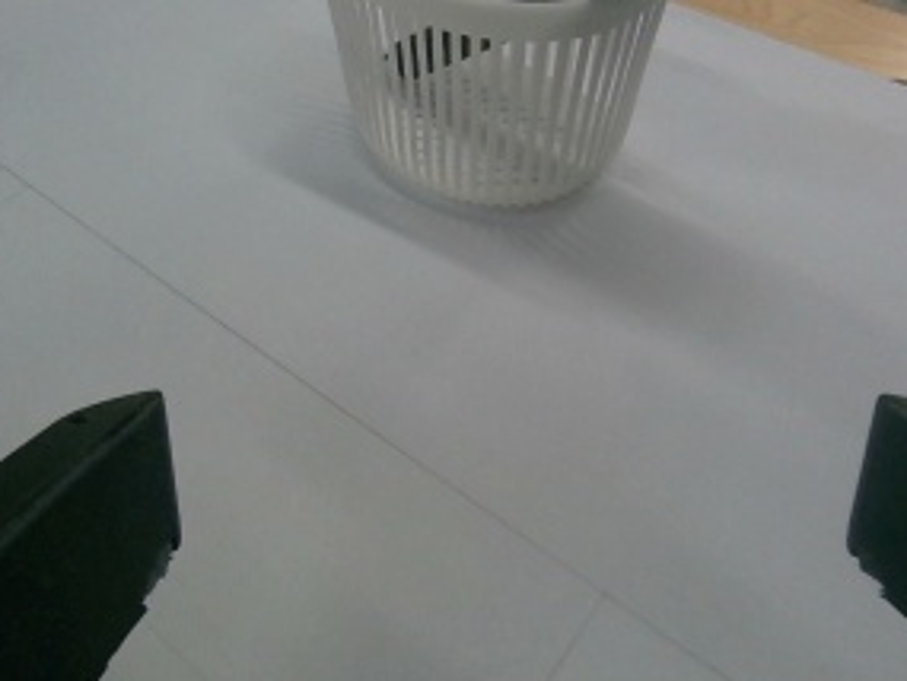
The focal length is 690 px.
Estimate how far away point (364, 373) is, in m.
0.255
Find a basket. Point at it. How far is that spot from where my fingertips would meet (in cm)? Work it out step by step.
Where the fingertips would meet: at (501, 434), depth ≈ 11.2 cm
Basket: at (491, 84), depth ≈ 23.8 cm
Forward = object depth − fingertip depth = 23.8 − 11.2 = 12.6 cm
Right of the fingertips ≈ 0.7 cm
Down from the fingertips ≈ -11.2 cm
Distance = √(forward² + right² + down²) = √(12.6² + 0.7² + (-11.2)²) = 16.9 cm
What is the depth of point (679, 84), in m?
0.337
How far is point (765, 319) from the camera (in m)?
0.262
